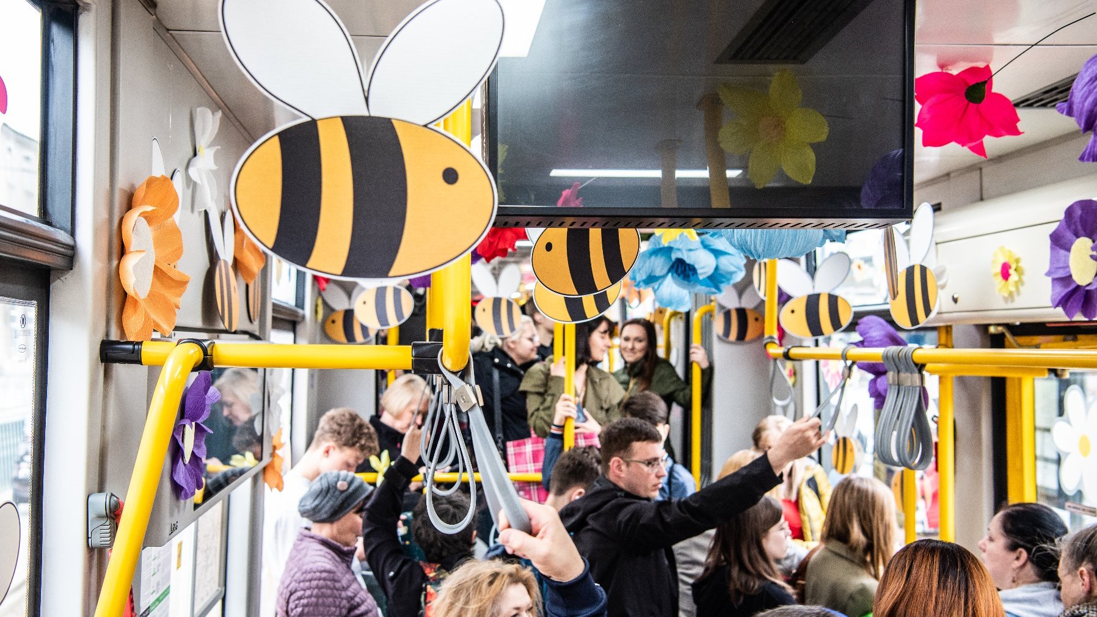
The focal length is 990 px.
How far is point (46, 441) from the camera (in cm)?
201.6
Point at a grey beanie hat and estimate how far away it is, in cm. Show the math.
Location: (333, 496)
Opposite edges: (297, 511), (364, 482)
Span in pixels = √((364 − 297)² + (511 − 482)²) = 73 px
True span ≈ 23.8 cm
Depth = focal length × true span / span in pixels = 990 × 23.8 / 73 = 322.8 cm
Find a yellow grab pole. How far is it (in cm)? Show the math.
Location: (146, 479)
Opposite edges: (107, 615), (185, 343)
Span in pixels = √((185 − 107)² + (615 − 343)²) = 283 px
True span ≈ 49.4 cm
Depth = focal length × true span / span in pixels = 990 × 49.4 / 283 = 172.8 cm
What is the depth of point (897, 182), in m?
1.922
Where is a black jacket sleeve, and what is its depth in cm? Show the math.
Location: (693, 509)
Opposite edges: (619, 538), (779, 476)
Span in pixels = √((779 − 619)² + (538 − 476)²) = 172 px
True span ≈ 50.3 cm
Depth = focal length × true span / span in pixels = 990 × 50.3 / 172 = 289.5 cm
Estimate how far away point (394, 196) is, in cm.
154.6
